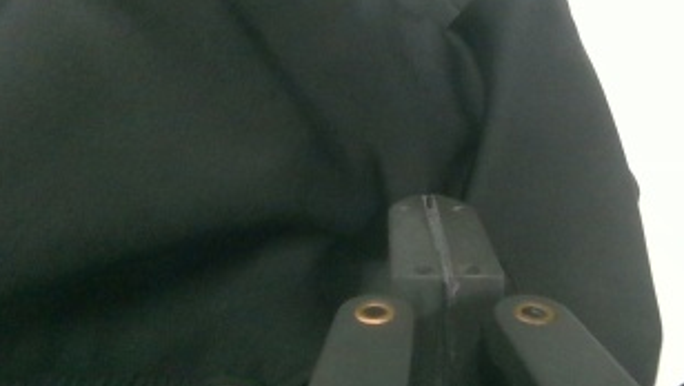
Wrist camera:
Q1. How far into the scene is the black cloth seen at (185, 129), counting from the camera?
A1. around 135mm

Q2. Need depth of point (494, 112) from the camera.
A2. around 144mm

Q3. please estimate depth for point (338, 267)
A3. around 131mm

